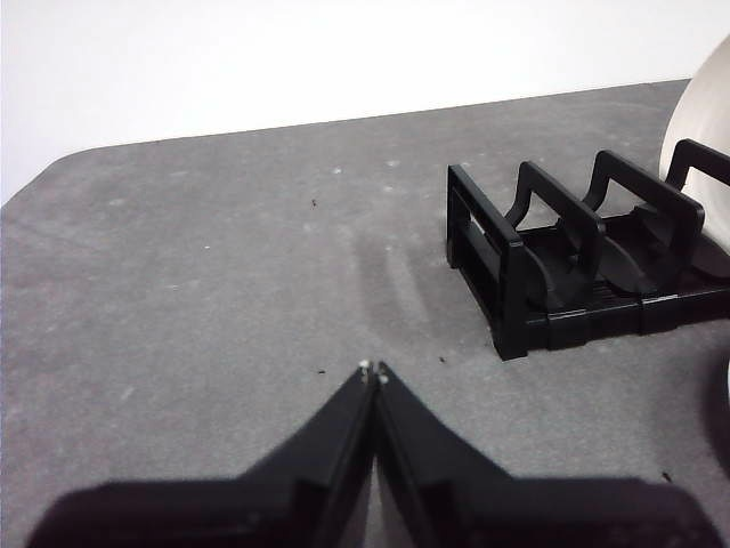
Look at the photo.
So how far away from us is point column 413, row 58 in this picture?
Answer: That's 28.2 inches.
how far apart point column 511, row 19 and point column 200, row 174
Answer: Close to 18.3 inches.
Need to know the nearer one: point column 511, row 19 or point column 584, row 232.
Answer: point column 584, row 232
Say how far point column 532, row 404 is from point column 413, row 58.
Answer: It comes to 22.7 inches.
I want to know how far point column 584, row 232 is from point column 178, row 55.
Answer: Around 23.4 inches, point to point.
